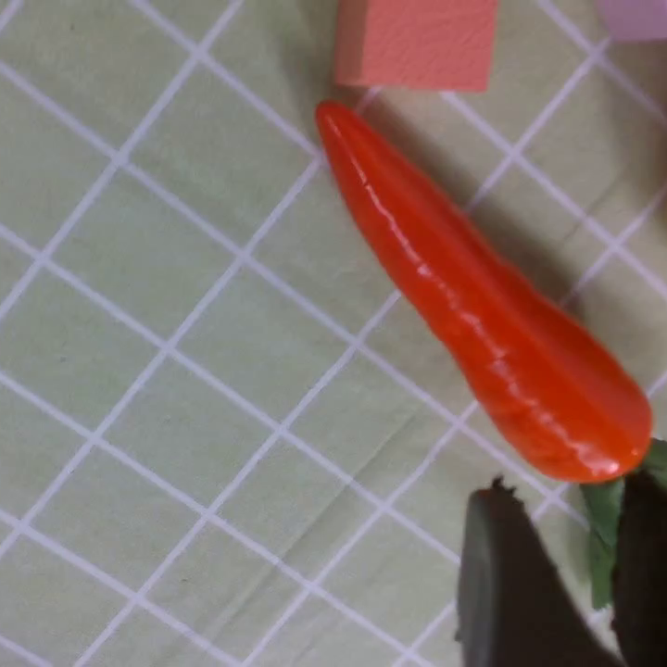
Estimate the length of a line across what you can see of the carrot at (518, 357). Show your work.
Real span: about 12.8 cm
Edge pixels: (332, 171), (631, 470)
Apparent span = sqrt((631 - 332)^2 + (470 - 171)^2) = 423 px
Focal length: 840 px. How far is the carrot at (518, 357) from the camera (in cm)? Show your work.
Distance from the camera = focal length * real span / apparent span = 840 * 12.8 / 423 = 25.4 cm
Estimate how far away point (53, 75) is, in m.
0.250
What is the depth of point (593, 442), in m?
0.252
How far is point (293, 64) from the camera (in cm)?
26.0
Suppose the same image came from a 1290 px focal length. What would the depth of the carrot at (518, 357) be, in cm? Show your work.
Distance from the camera = focal length * real span / apparent span = 1290 * 12.8 / 423 = 39.0 cm
